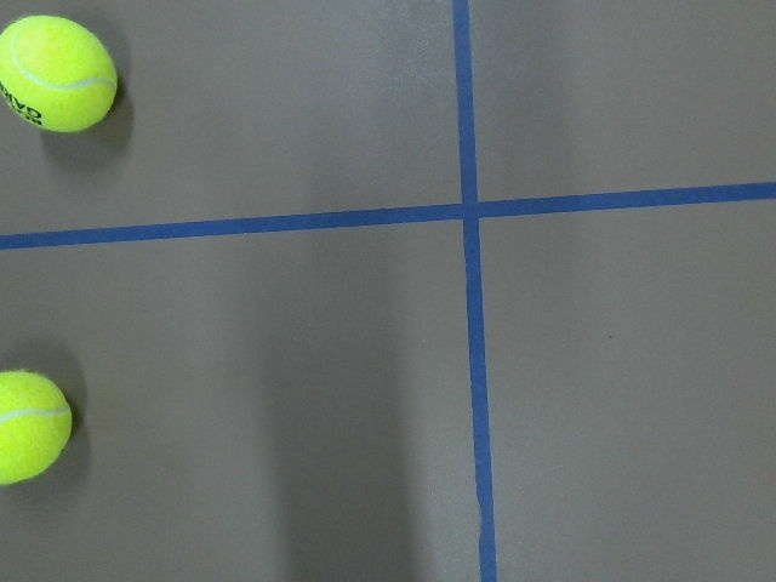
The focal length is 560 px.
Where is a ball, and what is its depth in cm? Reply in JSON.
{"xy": [36, 418], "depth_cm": 33.4}
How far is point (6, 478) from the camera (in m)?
0.330
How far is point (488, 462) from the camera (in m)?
0.355
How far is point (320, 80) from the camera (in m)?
0.369
